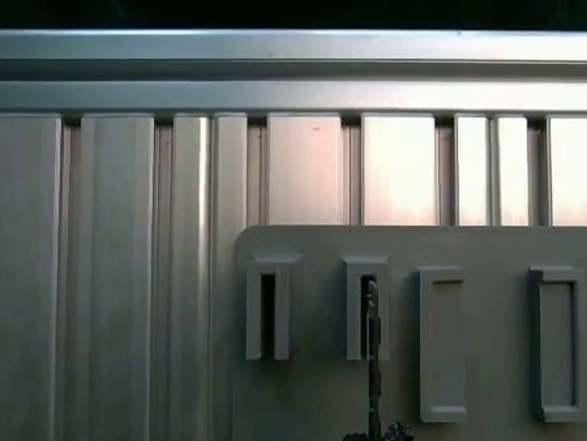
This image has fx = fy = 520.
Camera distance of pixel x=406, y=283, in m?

Looks like 0.203 m.

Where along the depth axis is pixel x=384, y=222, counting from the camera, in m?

0.213 m from the camera.

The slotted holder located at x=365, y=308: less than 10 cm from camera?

No

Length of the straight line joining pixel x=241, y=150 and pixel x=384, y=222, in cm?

6.7 cm

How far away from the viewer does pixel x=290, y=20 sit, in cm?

About 102.6 cm from the camera.

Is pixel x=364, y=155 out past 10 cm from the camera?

Yes

